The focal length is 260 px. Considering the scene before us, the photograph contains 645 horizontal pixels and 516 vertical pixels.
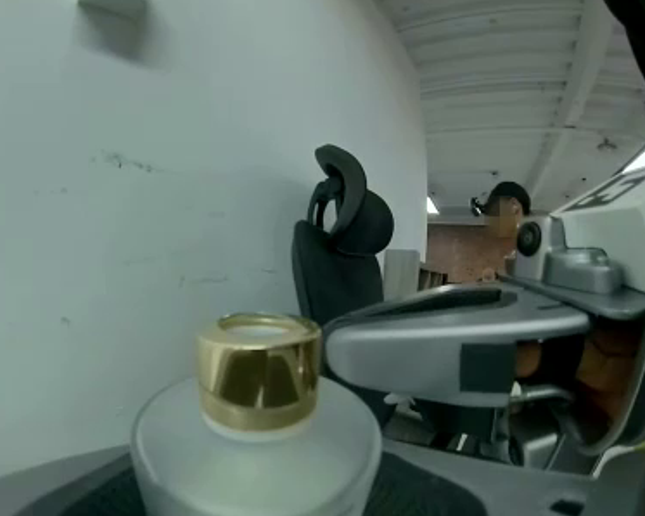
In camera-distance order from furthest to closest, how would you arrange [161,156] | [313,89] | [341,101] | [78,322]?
[341,101]
[313,89]
[161,156]
[78,322]

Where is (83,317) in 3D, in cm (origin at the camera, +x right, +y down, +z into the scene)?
(-23.2, 4.8, 18.4)

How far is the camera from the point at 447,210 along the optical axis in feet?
17.201

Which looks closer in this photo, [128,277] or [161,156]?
[128,277]

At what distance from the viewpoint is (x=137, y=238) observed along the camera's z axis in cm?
24.3

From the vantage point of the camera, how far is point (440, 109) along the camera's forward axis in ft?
9.682

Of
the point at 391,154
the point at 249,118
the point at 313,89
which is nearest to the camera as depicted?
the point at 249,118

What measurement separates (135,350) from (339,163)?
38.9 centimetres

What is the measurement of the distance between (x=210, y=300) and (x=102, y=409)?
0.631 feet

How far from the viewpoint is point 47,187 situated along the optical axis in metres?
0.164

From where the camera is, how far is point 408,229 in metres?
1.119

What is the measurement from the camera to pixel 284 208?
18.24 inches

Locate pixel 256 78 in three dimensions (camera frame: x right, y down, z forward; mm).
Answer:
(-97, -317, 423)

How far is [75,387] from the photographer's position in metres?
0.162

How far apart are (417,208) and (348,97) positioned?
2.158ft

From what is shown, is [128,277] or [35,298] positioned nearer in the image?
[35,298]

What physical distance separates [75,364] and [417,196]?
4.344 ft

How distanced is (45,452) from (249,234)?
1.272 feet

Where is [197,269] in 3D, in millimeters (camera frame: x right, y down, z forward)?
(-158, 10, 310)

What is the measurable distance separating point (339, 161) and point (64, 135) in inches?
14.18

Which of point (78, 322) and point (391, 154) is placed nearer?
point (78, 322)

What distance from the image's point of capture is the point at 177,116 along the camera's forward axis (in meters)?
0.293

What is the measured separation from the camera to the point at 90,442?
0.161 m
